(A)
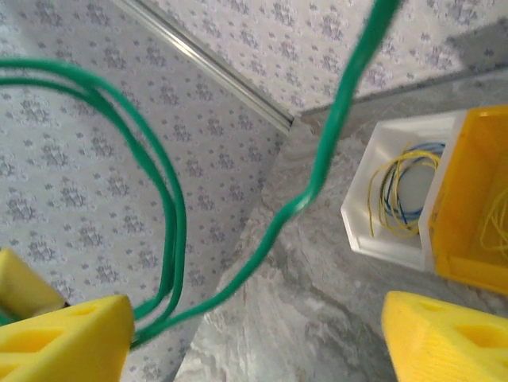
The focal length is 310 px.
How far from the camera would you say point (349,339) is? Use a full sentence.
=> Point (349,339) sits 412 mm from the camera.
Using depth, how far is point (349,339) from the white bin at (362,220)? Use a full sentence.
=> The white bin at (362,220) lies at a distance from point (349,339) of about 160 mm.
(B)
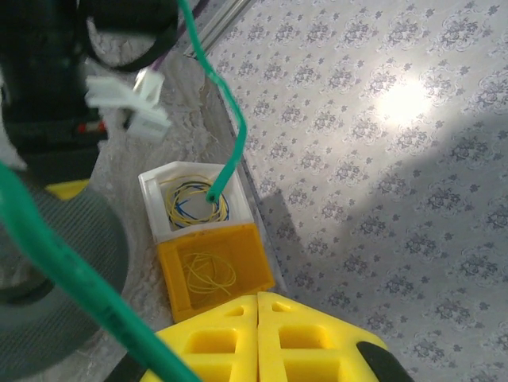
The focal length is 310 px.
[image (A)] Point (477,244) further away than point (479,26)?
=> no
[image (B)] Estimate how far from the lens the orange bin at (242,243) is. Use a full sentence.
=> The orange bin at (242,243) is at a depth of 585 mm.
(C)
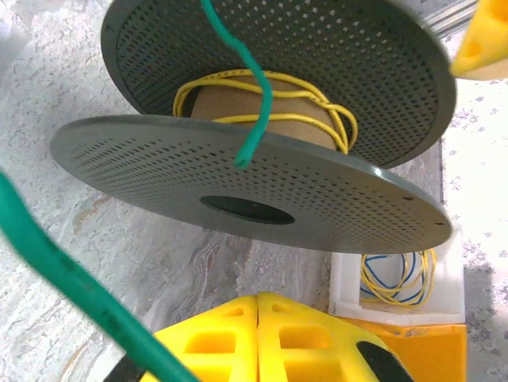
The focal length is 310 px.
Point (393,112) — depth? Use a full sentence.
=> The camera is separated from point (393,112) by 156 mm.
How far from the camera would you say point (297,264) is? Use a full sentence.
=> From where the picture was taken, point (297,264) is about 328 mm away.
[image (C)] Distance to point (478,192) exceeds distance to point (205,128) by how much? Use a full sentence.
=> Point (478,192) is more remote from the camera than point (205,128) by 422 mm.
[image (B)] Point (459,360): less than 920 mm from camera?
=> yes
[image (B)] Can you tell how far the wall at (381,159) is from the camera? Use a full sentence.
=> The wall at (381,159) lies at roughly 575 mm from the camera.
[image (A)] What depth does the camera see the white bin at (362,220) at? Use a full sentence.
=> The depth at the white bin at (362,220) is 428 mm.
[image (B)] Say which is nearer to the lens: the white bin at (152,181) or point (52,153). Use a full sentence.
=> From the camera's viewpoint, the closer of the white bin at (152,181) and point (52,153) is point (52,153).
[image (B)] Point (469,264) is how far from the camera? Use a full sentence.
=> From the lens, point (469,264) is about 495 mm away.
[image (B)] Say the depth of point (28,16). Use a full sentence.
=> Looking through the camera, point (28,16) is about 197 mm away.
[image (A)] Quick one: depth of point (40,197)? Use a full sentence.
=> The distance between the camera and point (40,197) comes out to 589 mm.
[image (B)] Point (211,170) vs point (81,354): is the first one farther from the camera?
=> yes
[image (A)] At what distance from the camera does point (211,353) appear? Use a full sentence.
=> From where the picture was taken, point (211,353) is about 622 mm away.
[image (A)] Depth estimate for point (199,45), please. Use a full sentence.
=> Along the camera's viewing axis, point (199,45) is 705 mm out.
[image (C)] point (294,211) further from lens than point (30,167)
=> no
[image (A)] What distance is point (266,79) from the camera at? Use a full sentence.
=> The camera is separated from point (266,79) by 732 mm.
